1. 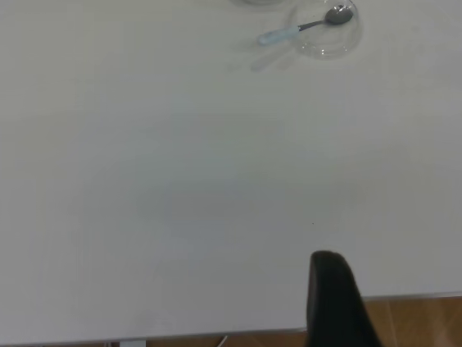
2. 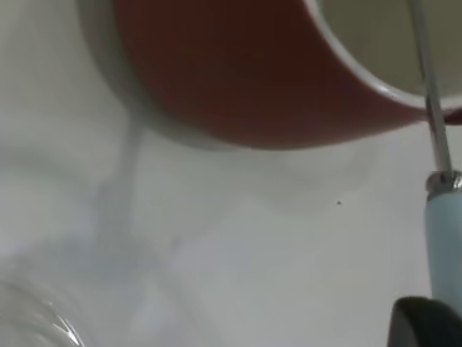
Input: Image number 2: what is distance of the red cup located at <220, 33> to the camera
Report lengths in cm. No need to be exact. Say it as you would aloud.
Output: Eighteen centimetres
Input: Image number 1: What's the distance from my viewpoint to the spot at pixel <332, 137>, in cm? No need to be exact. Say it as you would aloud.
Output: Fifty-three centimetres
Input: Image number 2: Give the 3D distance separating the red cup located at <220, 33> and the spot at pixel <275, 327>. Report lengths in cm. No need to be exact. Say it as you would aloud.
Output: Twelve centimetres
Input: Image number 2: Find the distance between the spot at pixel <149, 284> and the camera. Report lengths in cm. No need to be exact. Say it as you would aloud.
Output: Twenty-four centimetres
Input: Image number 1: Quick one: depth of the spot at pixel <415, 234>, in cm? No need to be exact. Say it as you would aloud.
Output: Forty-eight centimetres
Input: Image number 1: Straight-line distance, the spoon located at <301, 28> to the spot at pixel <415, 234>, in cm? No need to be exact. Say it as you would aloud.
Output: Twenty-seven centimetres
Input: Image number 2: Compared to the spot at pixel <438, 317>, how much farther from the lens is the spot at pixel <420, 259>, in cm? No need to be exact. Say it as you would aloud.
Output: Nineteen centimetres
